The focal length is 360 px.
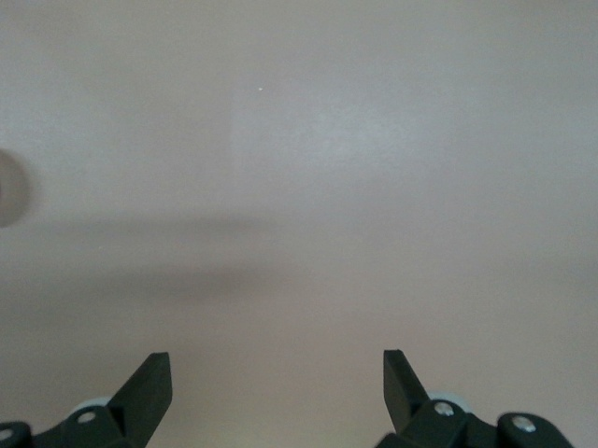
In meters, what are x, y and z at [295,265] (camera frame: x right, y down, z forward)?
(-0.009, 0.065, 0.590)

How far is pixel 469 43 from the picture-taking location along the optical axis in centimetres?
55.1

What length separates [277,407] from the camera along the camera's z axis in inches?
24.65

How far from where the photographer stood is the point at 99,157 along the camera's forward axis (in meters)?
0.553

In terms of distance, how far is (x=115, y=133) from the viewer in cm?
54.9

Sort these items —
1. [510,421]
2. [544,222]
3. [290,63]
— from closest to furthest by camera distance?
[510,421], [290,63], [544,222]

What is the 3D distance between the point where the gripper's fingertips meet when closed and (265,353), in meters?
0.476

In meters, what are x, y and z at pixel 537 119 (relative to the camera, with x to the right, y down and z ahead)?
(0.377, -0.169, 0.572)

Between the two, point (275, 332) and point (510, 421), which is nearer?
point (510, 421)

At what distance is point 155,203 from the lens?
0.567 metres

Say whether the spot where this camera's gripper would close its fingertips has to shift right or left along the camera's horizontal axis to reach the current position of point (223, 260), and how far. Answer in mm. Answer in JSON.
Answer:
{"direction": "left", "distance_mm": 114}

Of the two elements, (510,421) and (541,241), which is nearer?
(510,421)

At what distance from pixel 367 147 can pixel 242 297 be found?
0.314m

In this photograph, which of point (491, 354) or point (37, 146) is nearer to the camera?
point (37, 146)

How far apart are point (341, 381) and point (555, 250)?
426 mm

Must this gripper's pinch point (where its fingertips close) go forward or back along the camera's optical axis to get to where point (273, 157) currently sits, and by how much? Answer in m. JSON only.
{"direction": "forward", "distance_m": 0.399}

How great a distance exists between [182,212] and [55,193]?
198mm

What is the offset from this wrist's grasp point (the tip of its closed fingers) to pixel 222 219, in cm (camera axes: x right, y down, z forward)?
(-11.4, -6.9, 41.0)

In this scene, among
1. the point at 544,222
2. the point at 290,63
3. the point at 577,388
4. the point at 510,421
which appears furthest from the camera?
the point at 577,388

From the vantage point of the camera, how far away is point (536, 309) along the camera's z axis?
2.033 feet

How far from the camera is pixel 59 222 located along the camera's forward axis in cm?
56.4

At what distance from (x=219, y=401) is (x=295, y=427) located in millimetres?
142

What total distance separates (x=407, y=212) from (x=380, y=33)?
0.912 feet

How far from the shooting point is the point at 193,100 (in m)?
0.546

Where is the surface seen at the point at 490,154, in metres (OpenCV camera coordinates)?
(0.303, -0.114, 0.577)

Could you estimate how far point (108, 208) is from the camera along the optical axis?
56.5cm

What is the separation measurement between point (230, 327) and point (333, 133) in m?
0.356
